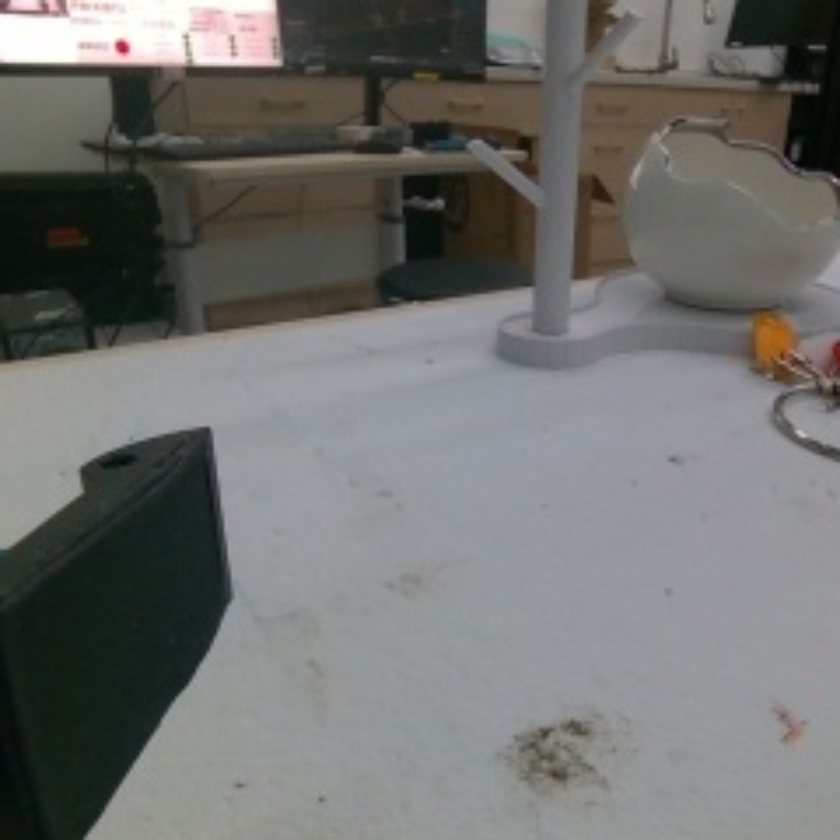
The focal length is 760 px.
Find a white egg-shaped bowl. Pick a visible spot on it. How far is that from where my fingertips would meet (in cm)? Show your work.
Where the fingertips would meet: at (580, 462), depth ≈ 11.2 cm
White egg-shaped bowl: at (736, 218), depth ≈ 41.2 cm
Forward = object depth - fingertip depth = 41.2 - 11.2 = 30.0 cm
Right of the fingertips ≈ 11.4 cm
Down from the fingertips ≈ -11.5 cm
Straight-line distance = √(forward² + right² + down²) = √(30.0² + 11.4² + (-11.5)²) = 34.1 cm
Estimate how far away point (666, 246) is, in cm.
43.8
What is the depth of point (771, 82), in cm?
335.2
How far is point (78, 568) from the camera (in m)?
0.06
